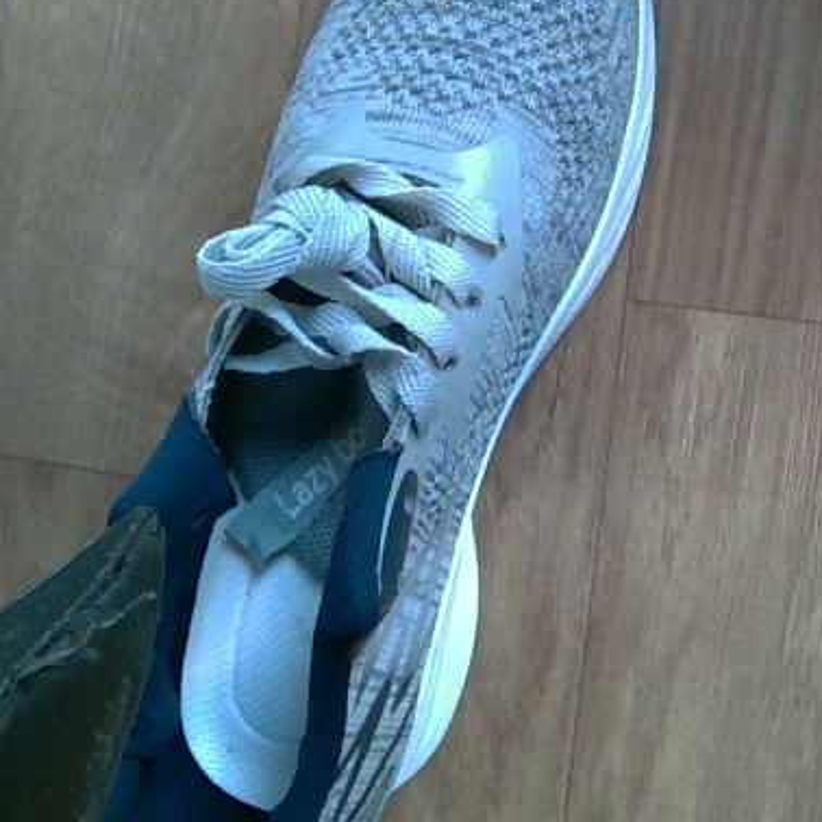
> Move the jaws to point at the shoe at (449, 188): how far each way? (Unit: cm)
left 0.9 / up 0.8
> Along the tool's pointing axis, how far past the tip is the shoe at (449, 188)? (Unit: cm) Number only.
9.4
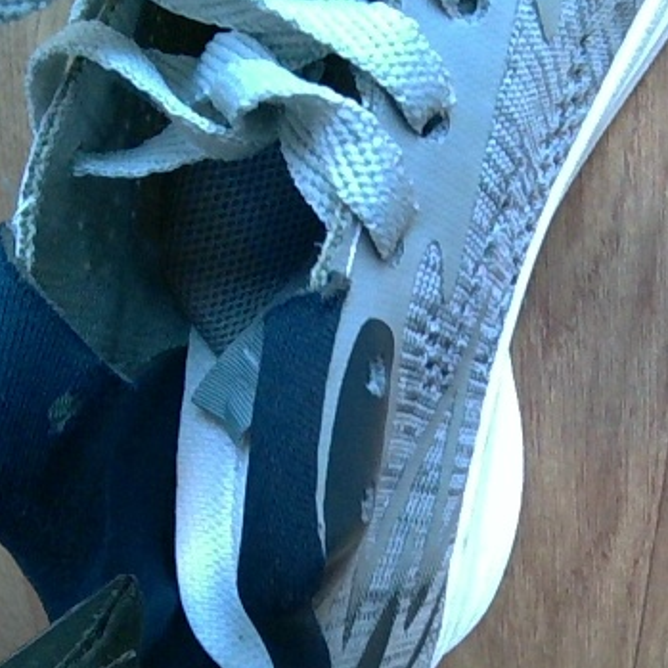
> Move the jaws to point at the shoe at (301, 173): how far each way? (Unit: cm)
left 1.8 / up 5.3
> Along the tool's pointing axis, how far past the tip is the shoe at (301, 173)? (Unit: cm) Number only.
0.8
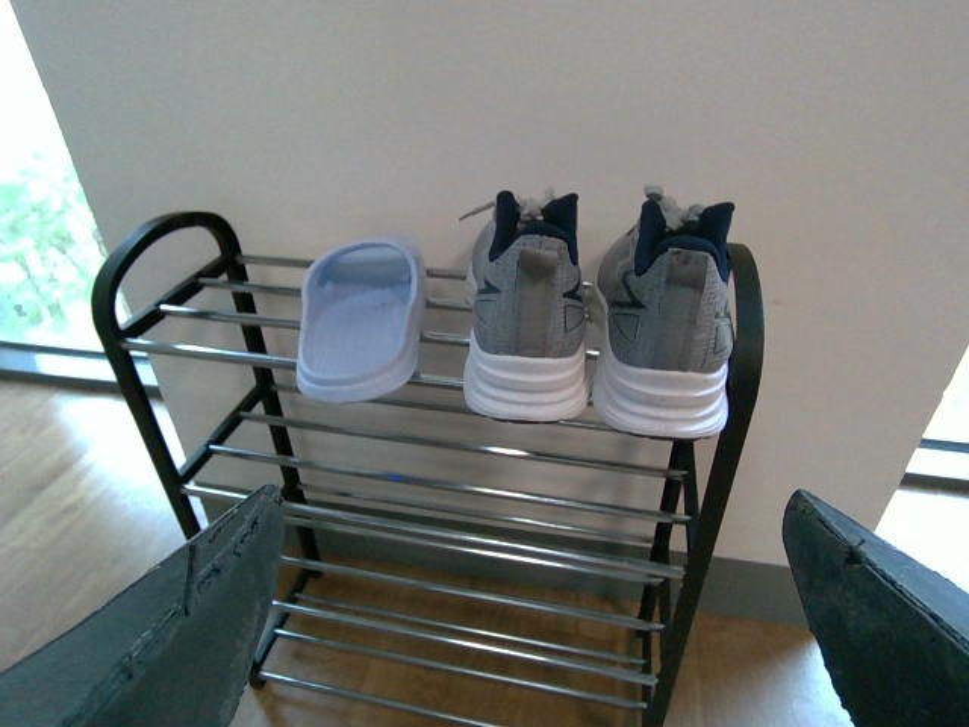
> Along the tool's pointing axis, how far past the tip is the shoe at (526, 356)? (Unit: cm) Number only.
25.1
